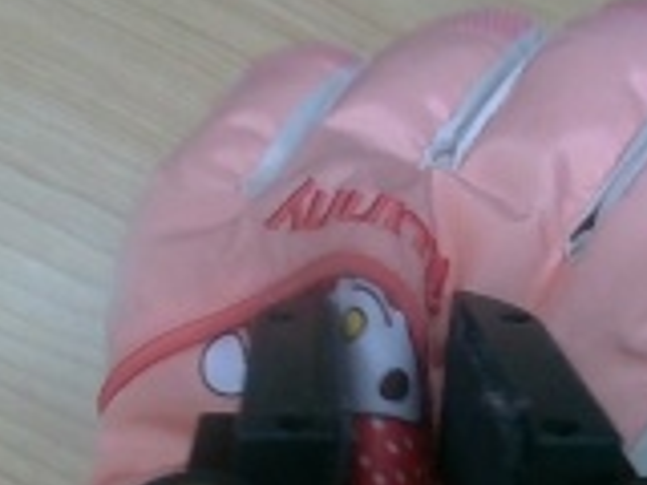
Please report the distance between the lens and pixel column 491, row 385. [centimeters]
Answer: That's 8.4 centimeters.
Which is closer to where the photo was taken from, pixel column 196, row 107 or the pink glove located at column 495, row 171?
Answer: The closer one is the pink glove located at column 495, row 171.
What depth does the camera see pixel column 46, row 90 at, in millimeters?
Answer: 227 millimeters or so.
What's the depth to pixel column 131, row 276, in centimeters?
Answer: About 14.1 centimeters.
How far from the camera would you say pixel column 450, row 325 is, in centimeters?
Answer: About 10.4 centimeters from the camera.
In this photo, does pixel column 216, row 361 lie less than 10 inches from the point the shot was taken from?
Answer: Yes
